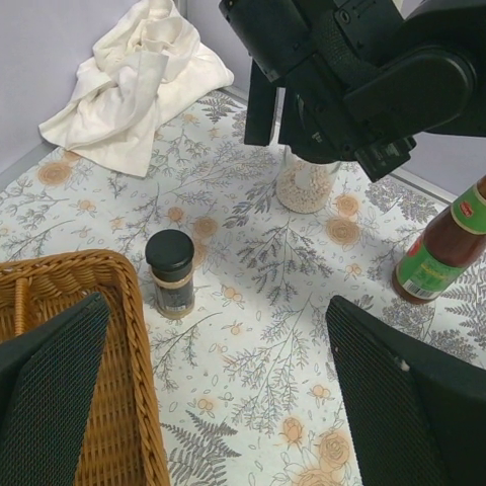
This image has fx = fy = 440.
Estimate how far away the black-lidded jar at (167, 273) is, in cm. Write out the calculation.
Actual span ~ 3.4 cm
Edge pixels: (151, 273), (191, 273)
Span in pixels = 191 - 151 = 40 px
Distance from the camera = focal length * actual span / span in pixels = 440 * 3.4 / 40 = 37.4 cm
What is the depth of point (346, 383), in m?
0.126
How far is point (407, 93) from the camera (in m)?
0.193
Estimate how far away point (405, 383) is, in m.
0.086
